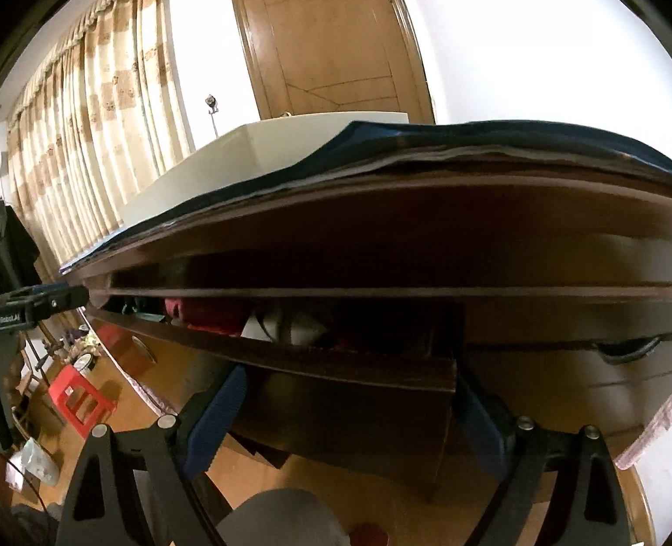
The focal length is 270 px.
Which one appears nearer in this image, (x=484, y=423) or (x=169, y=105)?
(x=484, y=423)

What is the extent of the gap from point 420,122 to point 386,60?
0.449m

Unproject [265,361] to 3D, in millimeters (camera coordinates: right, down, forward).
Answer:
(-28, 34, 100)

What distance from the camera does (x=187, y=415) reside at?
71 millimetres

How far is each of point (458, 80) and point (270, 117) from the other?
108.5cm

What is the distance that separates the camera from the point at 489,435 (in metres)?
0.063

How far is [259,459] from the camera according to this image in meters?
0.660

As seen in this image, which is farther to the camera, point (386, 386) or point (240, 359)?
point (240, 359)

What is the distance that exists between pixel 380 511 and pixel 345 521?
9.7 centimetres

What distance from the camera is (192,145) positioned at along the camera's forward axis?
1483 millimetres

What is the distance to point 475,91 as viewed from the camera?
0.909 m

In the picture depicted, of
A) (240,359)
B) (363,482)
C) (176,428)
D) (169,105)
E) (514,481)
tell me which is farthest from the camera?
(169,105)

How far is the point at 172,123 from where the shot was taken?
1277mm

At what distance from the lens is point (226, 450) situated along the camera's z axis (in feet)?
2.369

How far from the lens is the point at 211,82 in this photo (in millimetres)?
1269

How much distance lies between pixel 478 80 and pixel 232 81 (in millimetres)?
1372

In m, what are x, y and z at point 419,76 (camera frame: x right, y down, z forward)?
(0.483, -1.199, 1.259)
